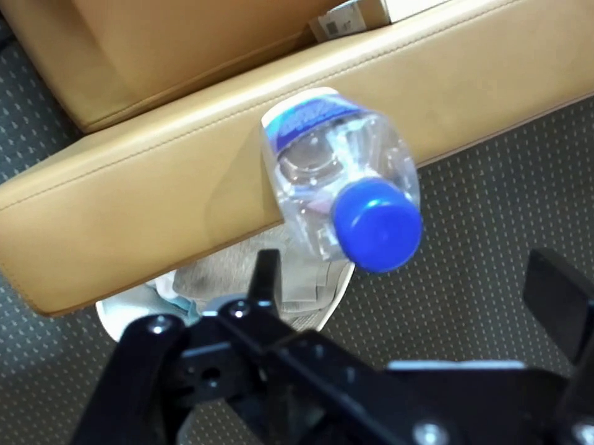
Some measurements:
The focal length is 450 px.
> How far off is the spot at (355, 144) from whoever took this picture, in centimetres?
It's 18.8 centimetres away.
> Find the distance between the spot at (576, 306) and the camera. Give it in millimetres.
It's 126 millimetres away.
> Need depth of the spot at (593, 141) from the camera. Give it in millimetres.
987 millimetres from the camera.
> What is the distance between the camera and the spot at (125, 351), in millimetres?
Maybe 101 millimetres.
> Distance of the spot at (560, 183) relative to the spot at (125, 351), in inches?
Somewhere around 44.0 inches.
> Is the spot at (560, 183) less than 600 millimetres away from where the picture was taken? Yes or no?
No.
